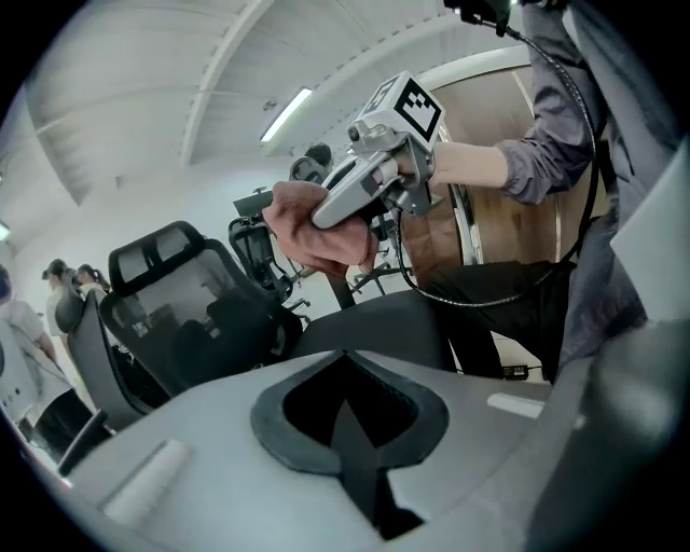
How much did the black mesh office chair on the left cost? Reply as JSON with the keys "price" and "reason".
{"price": null, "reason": "The photo doesn't show what the chair cost, so I can't tell."}
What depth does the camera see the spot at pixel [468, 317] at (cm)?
25.9 cm.
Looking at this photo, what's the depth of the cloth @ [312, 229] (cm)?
16.5 cm.
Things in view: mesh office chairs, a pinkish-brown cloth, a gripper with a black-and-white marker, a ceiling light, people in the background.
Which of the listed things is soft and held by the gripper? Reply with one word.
Cloth
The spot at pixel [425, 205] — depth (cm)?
19.7 cm.
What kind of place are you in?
You are in an indoor, office-like room with a white ceiling and black mesh chairs.
